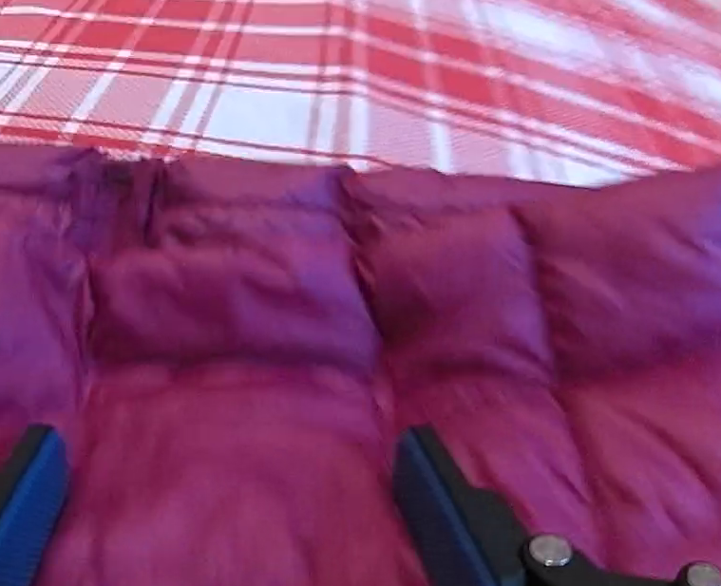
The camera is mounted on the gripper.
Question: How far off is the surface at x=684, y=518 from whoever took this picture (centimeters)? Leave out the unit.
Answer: 10.9

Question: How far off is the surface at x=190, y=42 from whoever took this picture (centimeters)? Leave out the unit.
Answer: 27.7

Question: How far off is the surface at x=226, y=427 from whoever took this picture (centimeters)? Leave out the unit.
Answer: 11.0

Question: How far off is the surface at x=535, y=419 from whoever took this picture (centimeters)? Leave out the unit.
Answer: 12.3

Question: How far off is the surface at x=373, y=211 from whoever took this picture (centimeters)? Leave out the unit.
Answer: 14.0

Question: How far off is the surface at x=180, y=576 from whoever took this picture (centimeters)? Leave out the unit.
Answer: 8.4

